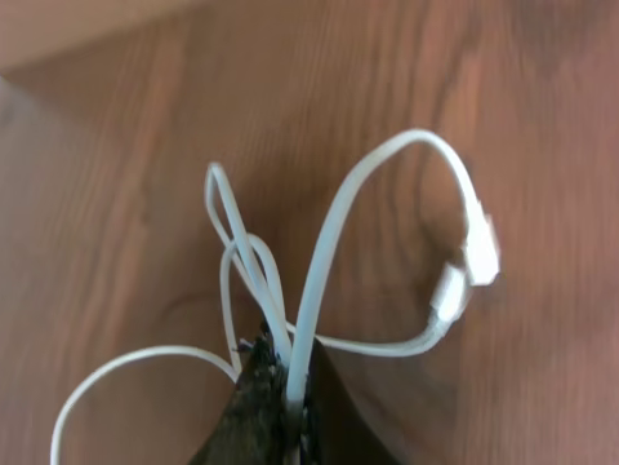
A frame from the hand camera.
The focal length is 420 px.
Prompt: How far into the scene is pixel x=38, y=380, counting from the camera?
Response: 250 millimeters

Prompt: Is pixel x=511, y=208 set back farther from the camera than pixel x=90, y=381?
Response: no

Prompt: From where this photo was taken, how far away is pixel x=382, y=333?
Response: 170 millimeters

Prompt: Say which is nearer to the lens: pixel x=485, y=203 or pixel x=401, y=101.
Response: pixel x=485, y=203

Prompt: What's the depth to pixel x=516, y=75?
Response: 184 millimeters

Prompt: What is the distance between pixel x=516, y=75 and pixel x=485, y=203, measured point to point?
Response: 59 millimeters

